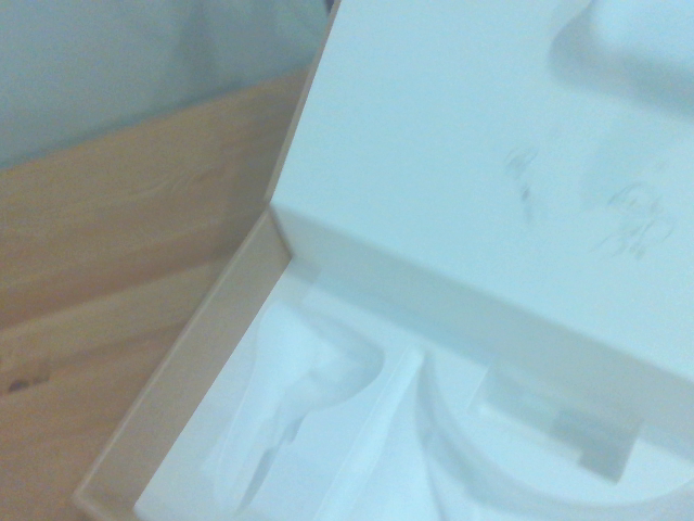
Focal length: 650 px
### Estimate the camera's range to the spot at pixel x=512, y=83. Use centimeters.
I'd say 36.0 centimeters.

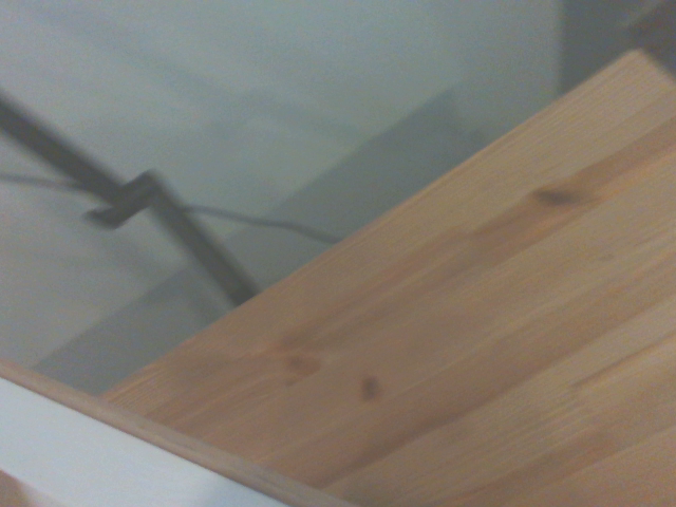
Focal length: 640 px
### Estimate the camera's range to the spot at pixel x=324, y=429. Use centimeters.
I'd say 46.8 centimeters.

